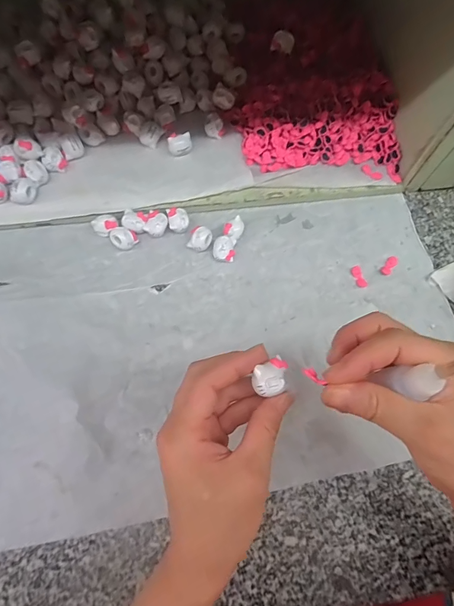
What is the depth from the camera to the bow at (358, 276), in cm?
38.6
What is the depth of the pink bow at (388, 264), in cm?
39.1
